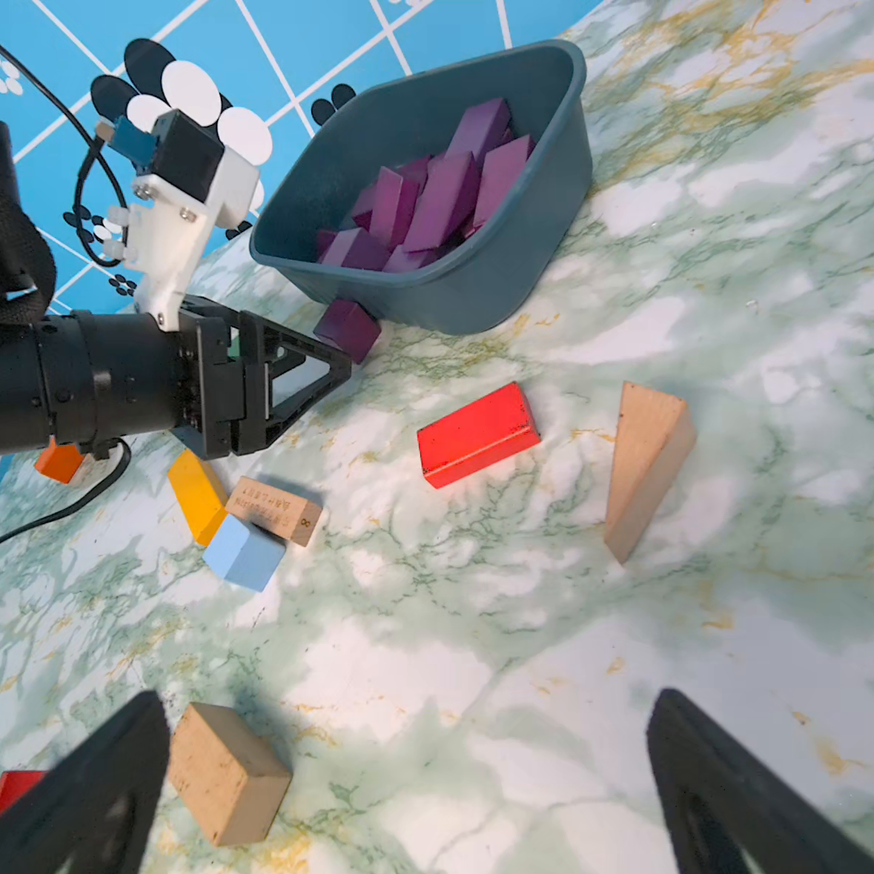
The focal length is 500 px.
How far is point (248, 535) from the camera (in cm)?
28.5
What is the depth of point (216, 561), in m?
0.29
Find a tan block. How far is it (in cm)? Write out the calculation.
Pixel: (229, 769)
Opposite edges: (181, 719), (269, 831)
Size in pixels = sqrt((269 - 181)^2 + (831 - 719)^2) = 142 px
True size: about 6.3 cm
Distance from the camera = focal length * true size / size in pixels = 500 * 6.3 / 142 = 22.2 cm
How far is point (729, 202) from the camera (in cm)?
25.2
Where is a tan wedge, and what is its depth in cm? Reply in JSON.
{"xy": [645, 470], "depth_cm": 18.2}
